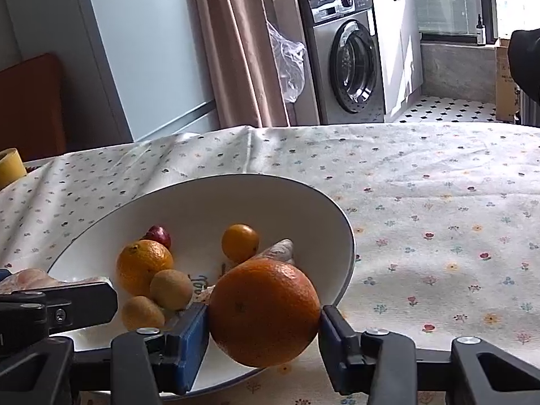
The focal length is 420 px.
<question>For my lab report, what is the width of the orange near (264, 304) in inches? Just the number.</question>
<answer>1.4</answer>
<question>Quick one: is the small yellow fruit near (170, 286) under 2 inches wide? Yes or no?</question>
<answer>yes</answer>
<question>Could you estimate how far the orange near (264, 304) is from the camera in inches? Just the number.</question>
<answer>5.1</answer>
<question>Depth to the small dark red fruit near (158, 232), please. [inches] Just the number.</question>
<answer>11.9</answer>
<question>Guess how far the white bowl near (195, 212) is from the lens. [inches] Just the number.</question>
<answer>12.8</answer>
